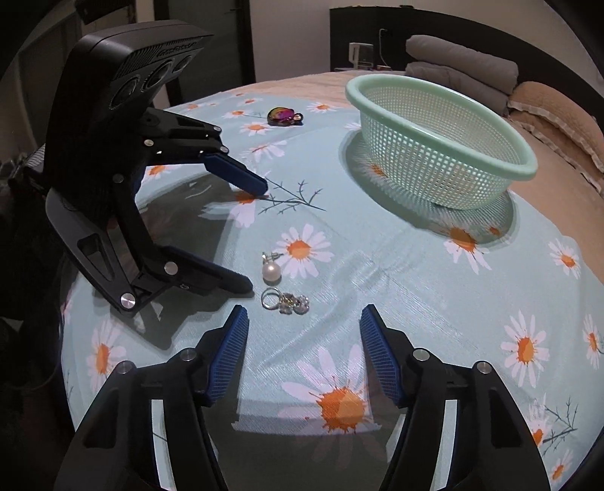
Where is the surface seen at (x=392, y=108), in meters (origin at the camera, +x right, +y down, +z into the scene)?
(0.118, -0.183, 0.240)

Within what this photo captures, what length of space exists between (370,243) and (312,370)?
9.1 centimetres

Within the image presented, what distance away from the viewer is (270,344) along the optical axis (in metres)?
0.115

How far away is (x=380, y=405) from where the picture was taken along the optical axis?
0.092 metres

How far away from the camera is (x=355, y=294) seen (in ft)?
0.434

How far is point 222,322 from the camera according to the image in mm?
121

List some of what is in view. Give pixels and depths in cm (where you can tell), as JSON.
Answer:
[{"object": "pearl earring", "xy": [271, 273], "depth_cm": 13.8}, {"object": "crystal ring", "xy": [285, 300]}, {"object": "daisy-print cloth", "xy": [395, 272], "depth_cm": 13.9}]

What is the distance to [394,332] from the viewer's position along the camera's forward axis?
89mm

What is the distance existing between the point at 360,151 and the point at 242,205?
0.463 ft

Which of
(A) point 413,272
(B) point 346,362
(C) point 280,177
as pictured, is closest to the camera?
(B) point 346,362

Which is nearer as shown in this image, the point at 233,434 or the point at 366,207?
the point at 233,434

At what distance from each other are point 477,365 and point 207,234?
0.590 ft

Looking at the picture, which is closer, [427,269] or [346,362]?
[346,362]

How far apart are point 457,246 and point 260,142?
0.791 ft

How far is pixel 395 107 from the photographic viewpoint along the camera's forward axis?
0.238 metres

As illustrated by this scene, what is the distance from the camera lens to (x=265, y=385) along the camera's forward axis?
10.0 cm

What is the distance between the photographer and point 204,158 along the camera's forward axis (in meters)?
0.148

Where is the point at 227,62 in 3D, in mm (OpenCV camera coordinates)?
(-533, -1372, 1214)
